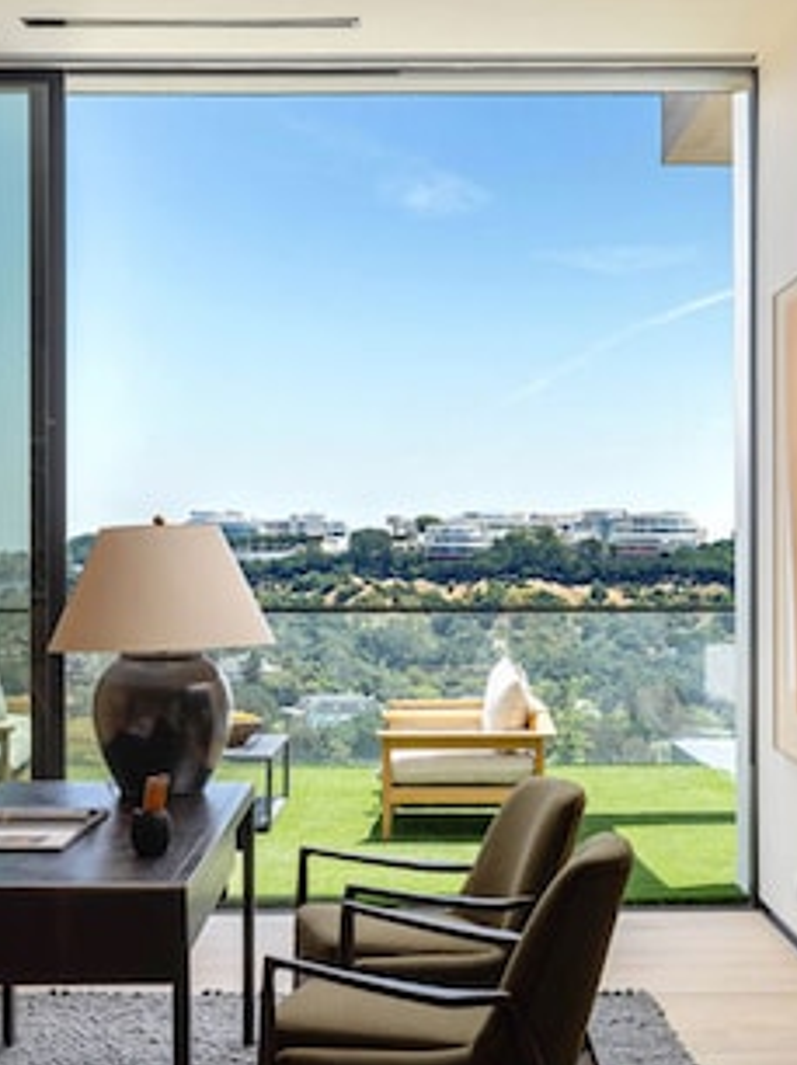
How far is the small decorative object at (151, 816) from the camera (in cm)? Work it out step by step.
Opposite edges: (151, 775), (151, 860)
True size ≈ 16.5 cm
Size in the image = 860 − 775 = 85 px
Focal length ≈ 1770 px
Depth = focal length × true size / size in the image = 1770 × 16.5 / 85 = 343.6 cm
